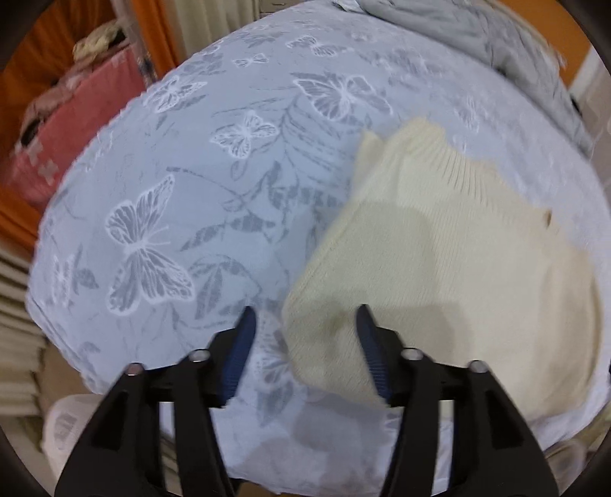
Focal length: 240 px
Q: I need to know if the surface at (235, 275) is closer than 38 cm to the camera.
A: yes
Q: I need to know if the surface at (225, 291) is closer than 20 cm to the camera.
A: yes
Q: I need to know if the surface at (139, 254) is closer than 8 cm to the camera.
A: no
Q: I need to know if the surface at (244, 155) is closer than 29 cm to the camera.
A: yes
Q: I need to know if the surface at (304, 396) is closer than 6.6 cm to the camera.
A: no
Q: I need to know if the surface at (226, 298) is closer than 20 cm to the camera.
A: yes
